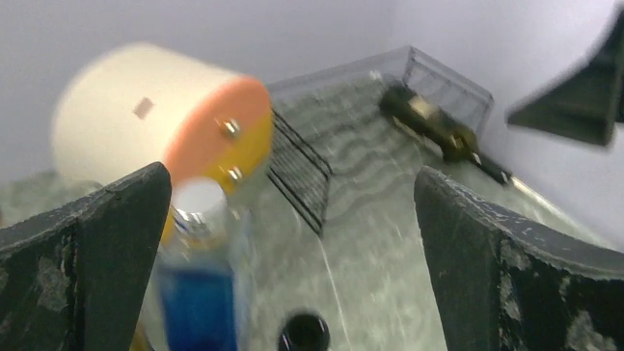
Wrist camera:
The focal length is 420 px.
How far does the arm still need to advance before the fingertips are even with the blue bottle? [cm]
I'd say 1.4 cm.
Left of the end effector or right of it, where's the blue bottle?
Going by the photo, left.
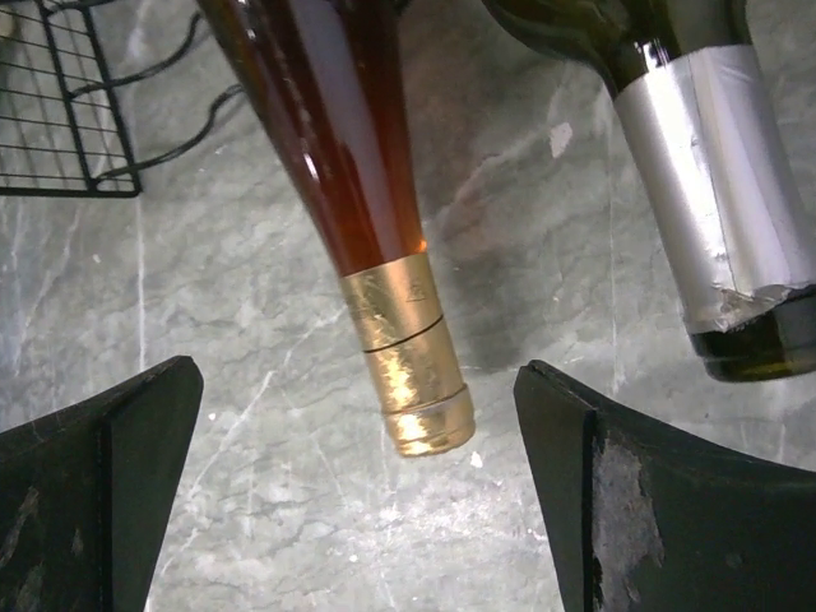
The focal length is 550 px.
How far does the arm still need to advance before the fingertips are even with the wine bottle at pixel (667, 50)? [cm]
I'd say 3.4 cm.
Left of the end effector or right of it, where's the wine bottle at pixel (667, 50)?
Going by the photo, right.
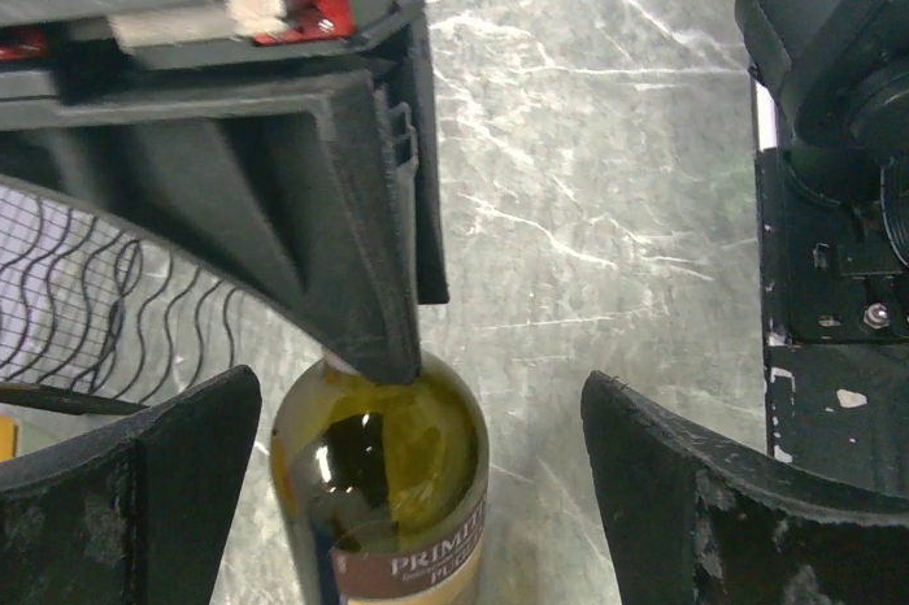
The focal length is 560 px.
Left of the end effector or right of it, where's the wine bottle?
Going by the photo, left.
